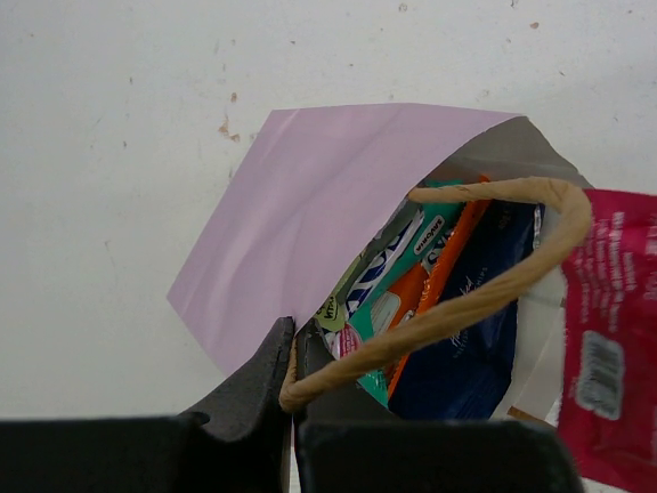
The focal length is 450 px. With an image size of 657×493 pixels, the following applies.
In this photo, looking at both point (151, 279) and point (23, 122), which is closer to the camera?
point (151, 279)

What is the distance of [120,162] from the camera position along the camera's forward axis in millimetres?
390

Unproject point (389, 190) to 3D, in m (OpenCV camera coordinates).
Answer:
(0.022, -0.020, 0.159)

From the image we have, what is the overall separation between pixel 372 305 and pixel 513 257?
0.072 meters

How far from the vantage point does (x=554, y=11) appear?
357 millimetres

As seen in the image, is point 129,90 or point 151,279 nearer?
point 151,279

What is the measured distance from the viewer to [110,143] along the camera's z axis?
39.5 centimetres

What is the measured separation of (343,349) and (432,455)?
17.7 centimetres

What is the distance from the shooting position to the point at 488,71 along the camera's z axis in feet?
1.168

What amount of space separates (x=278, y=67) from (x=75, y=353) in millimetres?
295

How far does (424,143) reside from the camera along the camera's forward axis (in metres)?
0.160

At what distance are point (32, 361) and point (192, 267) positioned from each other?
166 mm

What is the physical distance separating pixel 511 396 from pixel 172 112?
346 mm

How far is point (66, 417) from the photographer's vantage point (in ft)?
1.156

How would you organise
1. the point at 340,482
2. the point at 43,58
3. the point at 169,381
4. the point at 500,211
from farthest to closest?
the point at 43,58 → the point at 169,381 → the point at 500,211 → the point at 340,482

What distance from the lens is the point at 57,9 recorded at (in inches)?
17.03

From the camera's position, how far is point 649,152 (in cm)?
32.6

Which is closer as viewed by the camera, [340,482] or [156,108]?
[340,482]

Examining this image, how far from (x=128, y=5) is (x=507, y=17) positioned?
345 mm

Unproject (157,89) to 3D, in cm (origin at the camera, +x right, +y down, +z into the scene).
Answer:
(-15.4, -14.1, 39.8)

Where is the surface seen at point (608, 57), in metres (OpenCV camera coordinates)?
(0.217, -0.146, 0.344)

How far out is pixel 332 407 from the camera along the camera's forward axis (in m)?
0.077

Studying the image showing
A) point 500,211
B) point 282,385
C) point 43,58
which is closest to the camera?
point 282,385
